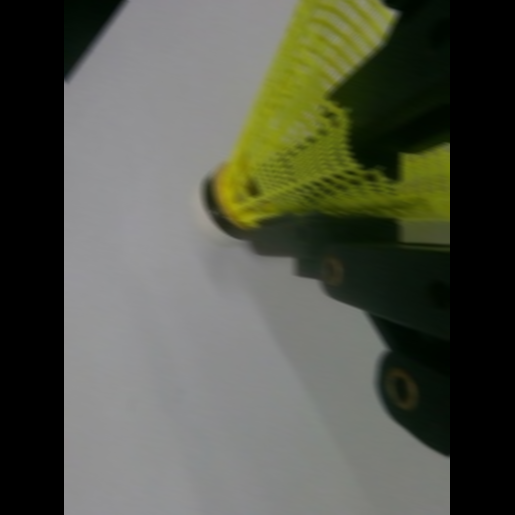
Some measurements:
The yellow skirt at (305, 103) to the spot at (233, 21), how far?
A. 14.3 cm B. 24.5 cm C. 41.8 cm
A
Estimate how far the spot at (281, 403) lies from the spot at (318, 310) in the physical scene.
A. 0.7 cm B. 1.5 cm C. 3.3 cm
C
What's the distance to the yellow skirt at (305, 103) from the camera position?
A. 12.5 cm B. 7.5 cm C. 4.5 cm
B
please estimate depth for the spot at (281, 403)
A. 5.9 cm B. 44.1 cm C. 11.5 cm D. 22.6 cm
C
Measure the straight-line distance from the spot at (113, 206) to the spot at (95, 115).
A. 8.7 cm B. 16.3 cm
A
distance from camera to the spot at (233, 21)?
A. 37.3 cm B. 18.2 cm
B
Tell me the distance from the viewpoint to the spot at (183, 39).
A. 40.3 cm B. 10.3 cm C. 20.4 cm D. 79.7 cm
C
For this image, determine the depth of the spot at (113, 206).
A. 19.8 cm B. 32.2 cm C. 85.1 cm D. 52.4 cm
A
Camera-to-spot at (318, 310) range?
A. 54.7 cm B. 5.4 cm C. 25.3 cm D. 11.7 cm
D
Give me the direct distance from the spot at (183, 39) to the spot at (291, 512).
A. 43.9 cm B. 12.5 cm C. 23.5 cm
C
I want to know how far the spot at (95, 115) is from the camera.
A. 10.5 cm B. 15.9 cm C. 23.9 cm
C
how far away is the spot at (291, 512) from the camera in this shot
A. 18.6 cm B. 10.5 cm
B
